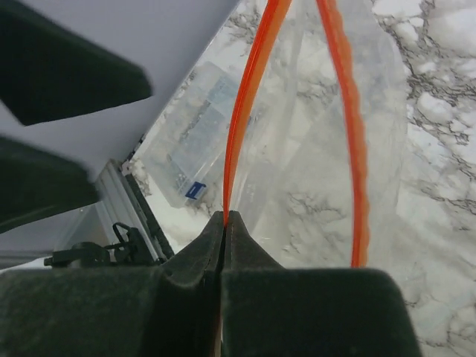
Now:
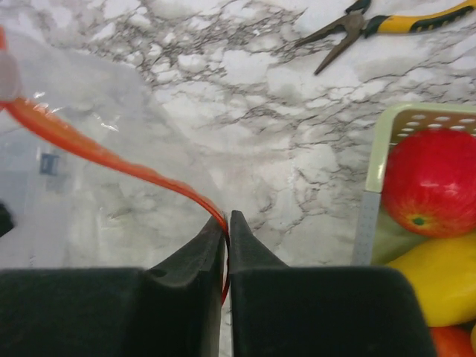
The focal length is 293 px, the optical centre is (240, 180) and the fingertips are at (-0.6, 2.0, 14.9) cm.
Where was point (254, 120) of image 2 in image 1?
[462, 213]
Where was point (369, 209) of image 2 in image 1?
out of view
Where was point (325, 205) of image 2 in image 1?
out of view
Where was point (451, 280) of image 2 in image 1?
out of view
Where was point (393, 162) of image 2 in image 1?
out of view
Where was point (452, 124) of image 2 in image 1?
out of view
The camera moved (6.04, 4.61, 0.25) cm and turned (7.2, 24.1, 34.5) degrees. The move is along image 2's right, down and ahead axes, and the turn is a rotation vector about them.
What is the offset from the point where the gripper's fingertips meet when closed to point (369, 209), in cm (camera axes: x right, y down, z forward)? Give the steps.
In image 1: out of view, so can't triangulate
Depth by eye ~ 20.1 cm
Right of the camera = (x - centre x) * depth / focal length = (369 - 240) * 20.1 / 293 = 8.8 cm
Down from the camera = (y - centre y) * depth / focal length = (209 - 180) * 20.1 / 293 = 2.0 cm
Offset = (right, down, depth) - fingertips = (8.8, 2.0, 20.1) - (-0.6, 2.0, 14.9) = (9.4, 0.0, 5.2) cm
Between the fingers? no
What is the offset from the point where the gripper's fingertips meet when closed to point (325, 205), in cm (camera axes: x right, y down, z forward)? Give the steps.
In image 1: out of view, so can't triangulate
Depth by eye ~ 29.0 cm
Right of the camera = (x - centre x) * depth / focal length = (325 - 240) * 29.0 / 293 = 8.4 cm
Down from the camera = (y - centre y) * depth / focal length = (205 - 180) * 29.0 / 293 = 2.5 cm
Offset = (right, down, depth) - fingertips = (8.4, 2.5, 29.0) - (-0.6, 2.0, 14.9) = (9.0, 0.5, 14.1) cm
Between the fingers? no
